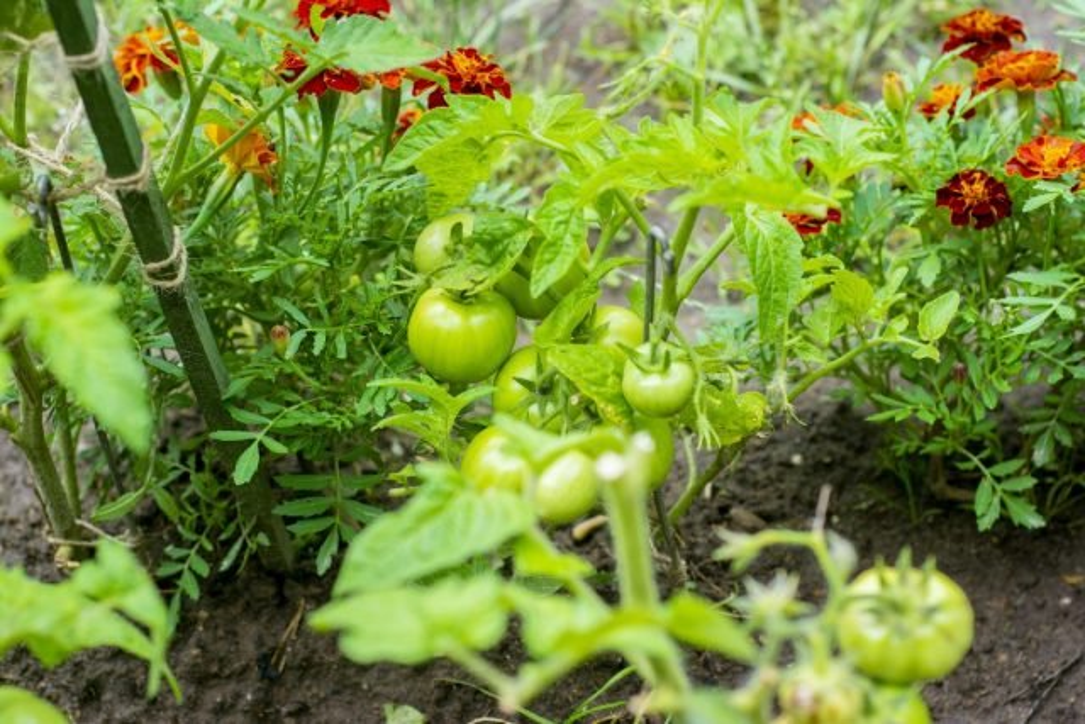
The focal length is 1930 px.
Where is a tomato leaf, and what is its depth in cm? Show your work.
Pixel: (431, 533)
Edge pixels: (336, 582), (519, 495)
Size in the image = √((519 - 336)² + (582 - 495)²) = 203 px
Real size ≈ 8.6 cm
Distance from the camera = focal length · real size / size in the image = 1930 · 8.6 / 203 = 81.8 cm
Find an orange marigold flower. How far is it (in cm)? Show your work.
Pixel: (463, 77)
Edge pixels: (414, 82), (504, 73)
Size in the image = √((504 - 414)² + (82 - 73)²) = 90 px
Real size ≈ 5.2 cm
Distance from the camera = focal length · real size / size in the image = 1930 · 5.2 / 90 = 111.5 cm
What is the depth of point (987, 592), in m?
1.253
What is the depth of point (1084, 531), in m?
1.275
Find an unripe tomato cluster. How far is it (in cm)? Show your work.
Pixel: (529, 377)
Edge pixels: (417, 241), (655, 485)
Size in the image = √((655 - 417)² + (485 - 241)²) = 341 px
Real size ≈ 18.9 cm
Distance from the camera = focal length · real size / size in the image = 1930 · 18.9 / 341 = 107.0 cm
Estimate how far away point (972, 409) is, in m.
1.232
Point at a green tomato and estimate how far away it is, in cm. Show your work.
Pixel: (906, 624)
Edge pixels: (838, 621), (972, 629)
Size in the image = √((972 - 838)² + (629 - 621)²) = 134 px
Real size ≈ 5.7 cm
Distance from the camera = focal length · real size / size in the image = 1930 · 5.7 / 134 = 82.1 cm
